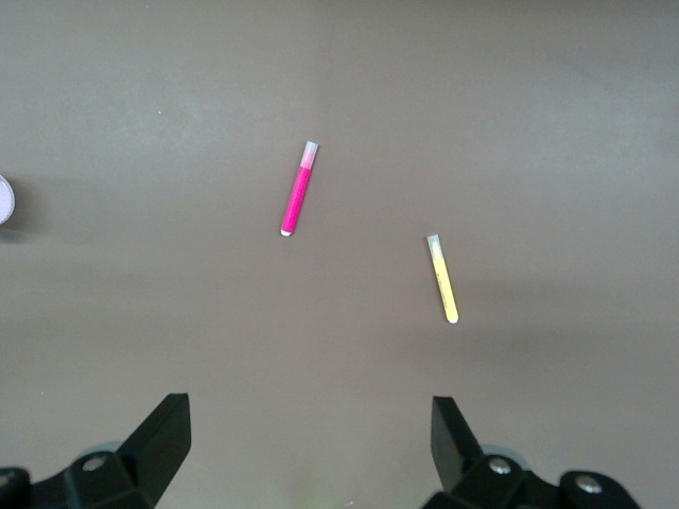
[request] How far is point 538,471 from me, looking through this camera? (in cm) No need to be exact.
[reply] Roughly 65cm
[request] What's the camera depth reading for point 323,365? (in cm) No need to be exact.
[reply] Roughly 62cm
[request] How far from the camera would you say the magenta pen is? (in cm) No need to be exact.
[reply] Roughly 57cm
[request] what is distance of the yellow pen to the camera
(in cm) No need to be exact.
[reply] Roughly 59cm
